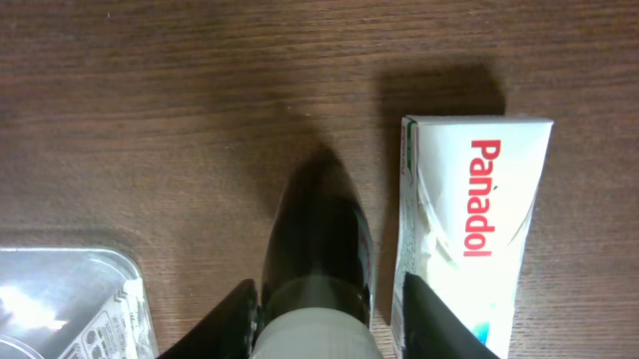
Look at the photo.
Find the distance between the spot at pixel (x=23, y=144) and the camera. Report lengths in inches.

6.0 inches.

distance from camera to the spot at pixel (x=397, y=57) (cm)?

14.0 centimetres.

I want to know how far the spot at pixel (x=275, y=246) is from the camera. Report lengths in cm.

10.1 centimetres.

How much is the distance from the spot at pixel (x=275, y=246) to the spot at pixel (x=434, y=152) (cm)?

6.9 centimetres.

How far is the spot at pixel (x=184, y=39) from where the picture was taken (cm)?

13.8 centimetres.

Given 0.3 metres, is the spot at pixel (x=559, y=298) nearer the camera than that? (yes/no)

Yes.

